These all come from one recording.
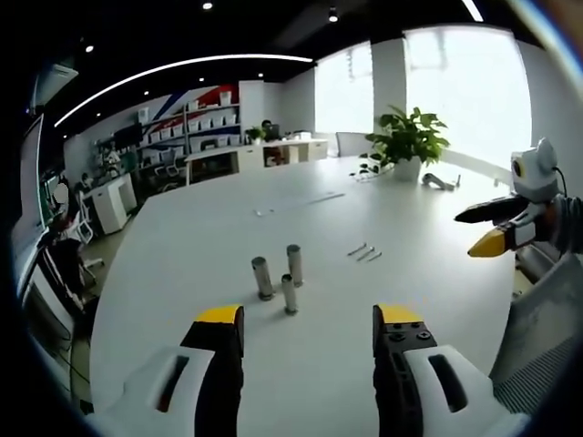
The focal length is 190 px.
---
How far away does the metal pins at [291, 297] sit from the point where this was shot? 0.225 m
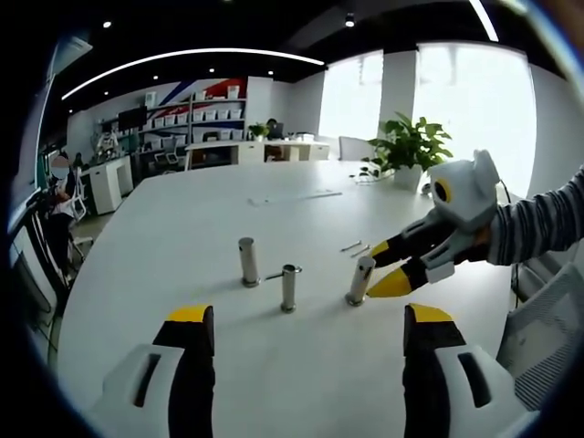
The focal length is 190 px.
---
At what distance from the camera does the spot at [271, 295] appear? 0.232 m
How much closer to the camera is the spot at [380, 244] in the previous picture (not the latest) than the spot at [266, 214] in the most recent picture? 0.069 m
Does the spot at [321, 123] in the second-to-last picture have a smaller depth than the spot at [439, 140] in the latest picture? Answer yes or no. No
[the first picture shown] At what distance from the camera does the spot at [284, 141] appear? 3.332 m
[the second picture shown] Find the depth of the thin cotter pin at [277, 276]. 0.263 m
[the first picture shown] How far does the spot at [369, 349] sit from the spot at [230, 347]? 0.184 m
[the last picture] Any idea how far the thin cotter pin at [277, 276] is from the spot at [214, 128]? 5.270 m
